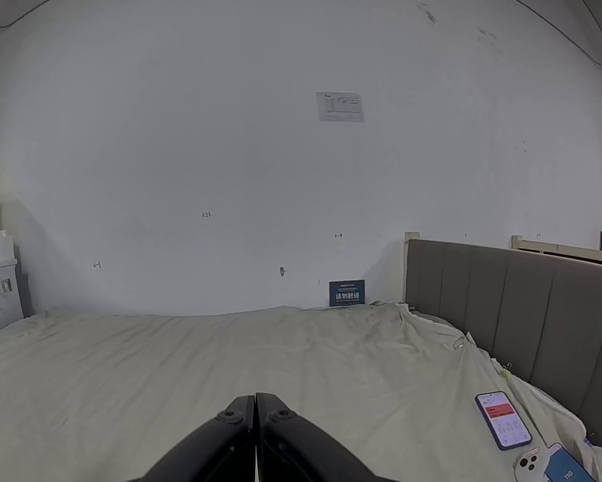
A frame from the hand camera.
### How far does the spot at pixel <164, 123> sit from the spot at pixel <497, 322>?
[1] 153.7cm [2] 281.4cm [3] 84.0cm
1

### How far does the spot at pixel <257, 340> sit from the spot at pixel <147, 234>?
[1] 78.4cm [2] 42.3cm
1

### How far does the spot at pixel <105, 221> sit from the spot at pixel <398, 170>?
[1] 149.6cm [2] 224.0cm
1

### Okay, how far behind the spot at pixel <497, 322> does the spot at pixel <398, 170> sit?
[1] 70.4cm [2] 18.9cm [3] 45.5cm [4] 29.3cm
1

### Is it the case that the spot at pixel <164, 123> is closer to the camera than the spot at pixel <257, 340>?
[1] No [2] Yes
1

